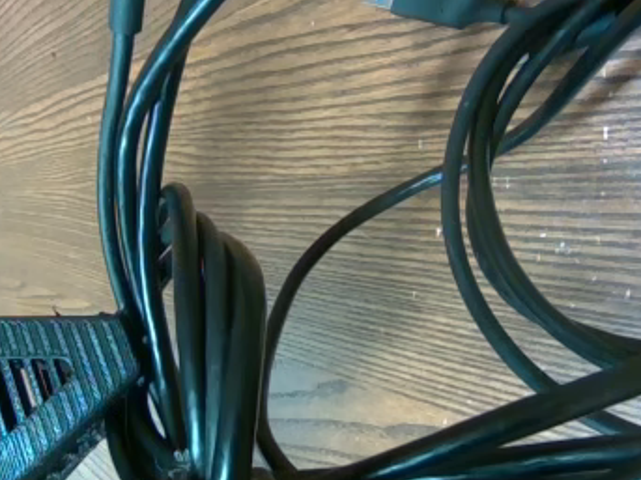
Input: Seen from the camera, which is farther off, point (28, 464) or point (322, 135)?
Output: point (322, 135)
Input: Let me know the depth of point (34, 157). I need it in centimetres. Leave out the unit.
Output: 48.5
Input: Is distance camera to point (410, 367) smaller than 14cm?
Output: no
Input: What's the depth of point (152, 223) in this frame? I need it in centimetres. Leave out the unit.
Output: 12.7
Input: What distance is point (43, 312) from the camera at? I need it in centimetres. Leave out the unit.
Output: 56.7
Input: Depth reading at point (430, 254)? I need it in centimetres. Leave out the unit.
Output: 22.4
